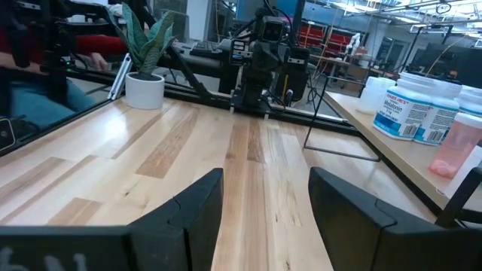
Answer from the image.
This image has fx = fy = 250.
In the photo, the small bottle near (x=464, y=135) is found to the right of the gripper.
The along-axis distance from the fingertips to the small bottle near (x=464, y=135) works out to 0.128 metres.
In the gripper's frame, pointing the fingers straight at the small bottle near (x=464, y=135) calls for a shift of 0.205 metres to the right and 0.026 metres down.
